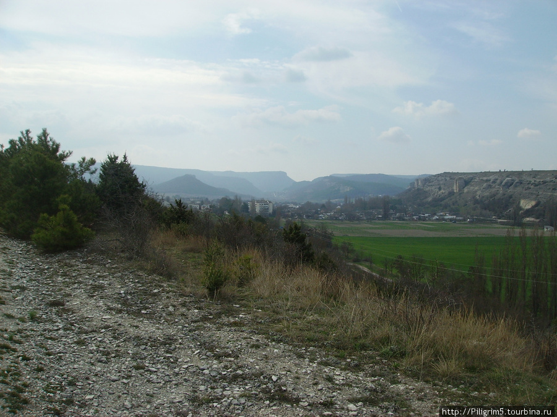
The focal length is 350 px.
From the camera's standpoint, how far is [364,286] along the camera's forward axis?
6906 mm

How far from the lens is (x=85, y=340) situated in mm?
4254

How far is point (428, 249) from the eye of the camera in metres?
46.6

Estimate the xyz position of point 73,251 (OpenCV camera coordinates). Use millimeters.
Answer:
(-5480, 1157, 9234)

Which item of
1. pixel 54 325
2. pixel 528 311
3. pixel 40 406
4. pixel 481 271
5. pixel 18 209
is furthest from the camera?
pixel 481 271

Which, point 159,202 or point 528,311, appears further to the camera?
point 528,311

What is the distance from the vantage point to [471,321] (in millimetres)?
4965

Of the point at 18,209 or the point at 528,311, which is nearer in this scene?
the point at 18,209

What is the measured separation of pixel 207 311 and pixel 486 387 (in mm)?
4005

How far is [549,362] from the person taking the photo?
183 inches

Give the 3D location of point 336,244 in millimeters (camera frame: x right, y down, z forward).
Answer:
(6376, 3913, 37688)

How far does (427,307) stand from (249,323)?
2636mm

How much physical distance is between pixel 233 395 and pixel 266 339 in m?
1.48

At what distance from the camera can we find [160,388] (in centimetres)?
332

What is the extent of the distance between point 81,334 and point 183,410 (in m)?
2.23

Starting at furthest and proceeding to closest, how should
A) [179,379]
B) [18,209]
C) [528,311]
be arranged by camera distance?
[528,311], [18,209], [179,379]

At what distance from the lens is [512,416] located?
117 inches

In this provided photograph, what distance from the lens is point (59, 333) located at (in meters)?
4.34

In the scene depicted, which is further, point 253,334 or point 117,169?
point 117,169

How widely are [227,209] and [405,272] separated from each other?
1411 centimetres

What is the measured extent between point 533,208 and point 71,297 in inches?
2718

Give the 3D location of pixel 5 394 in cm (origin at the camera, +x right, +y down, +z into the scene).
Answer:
(-224, 153, 284)

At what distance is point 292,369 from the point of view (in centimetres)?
381
